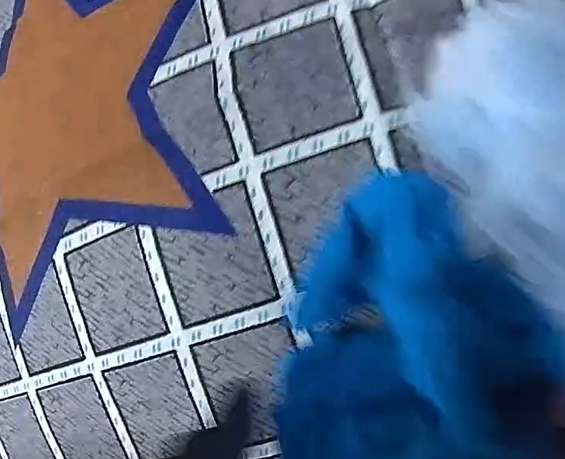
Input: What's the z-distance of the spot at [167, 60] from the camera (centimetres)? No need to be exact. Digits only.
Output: 15
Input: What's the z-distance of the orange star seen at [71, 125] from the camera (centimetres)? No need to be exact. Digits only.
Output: 15
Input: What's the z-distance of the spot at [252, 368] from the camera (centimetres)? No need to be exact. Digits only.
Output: 14
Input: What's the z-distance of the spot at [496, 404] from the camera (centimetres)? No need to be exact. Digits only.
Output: 8
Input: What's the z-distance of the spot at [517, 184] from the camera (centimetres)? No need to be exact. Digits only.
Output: 8
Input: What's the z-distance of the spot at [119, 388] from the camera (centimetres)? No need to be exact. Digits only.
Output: 15
